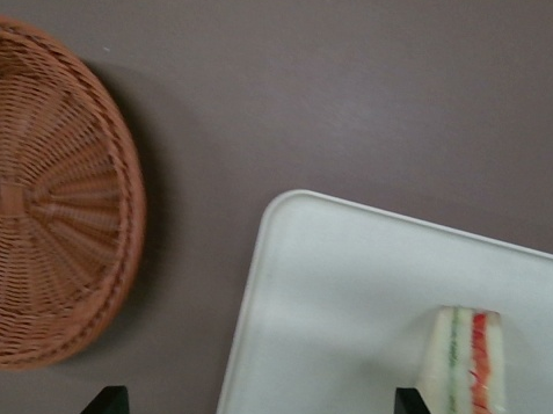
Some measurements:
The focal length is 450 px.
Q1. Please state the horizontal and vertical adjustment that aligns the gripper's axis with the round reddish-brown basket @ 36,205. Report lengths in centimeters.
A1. left 22.7 / up 5.0

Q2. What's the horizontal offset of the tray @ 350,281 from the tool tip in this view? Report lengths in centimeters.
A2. right 5.7

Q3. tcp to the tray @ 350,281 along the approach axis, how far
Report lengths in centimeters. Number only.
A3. 22.0

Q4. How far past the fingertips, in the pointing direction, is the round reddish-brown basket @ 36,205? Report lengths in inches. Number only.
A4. 10.2

